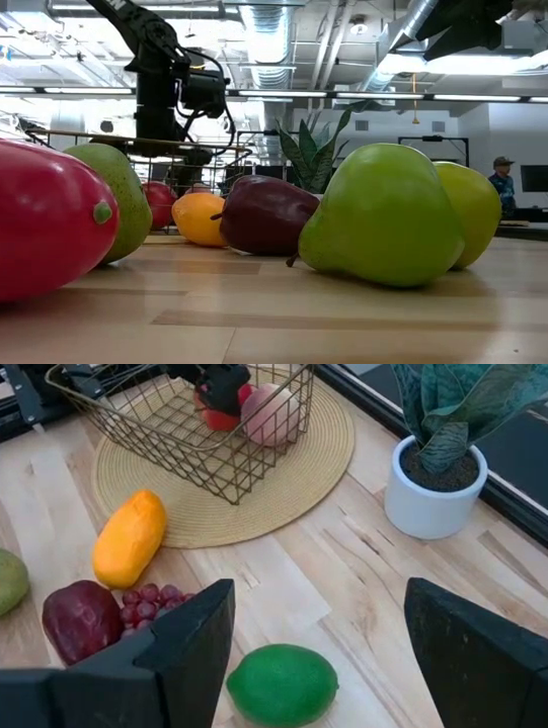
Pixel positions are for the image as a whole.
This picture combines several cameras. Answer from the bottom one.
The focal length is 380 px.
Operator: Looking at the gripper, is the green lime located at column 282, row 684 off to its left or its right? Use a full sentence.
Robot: Relative to the gripper, the green lime located at column 282, row 684 is on the left.
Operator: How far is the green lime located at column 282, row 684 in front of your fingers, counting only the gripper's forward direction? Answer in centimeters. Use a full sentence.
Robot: Moving straight along its axis, the tool tip reaches the level of the green lime located at column 282, row 684 after 13.4 centimeters.
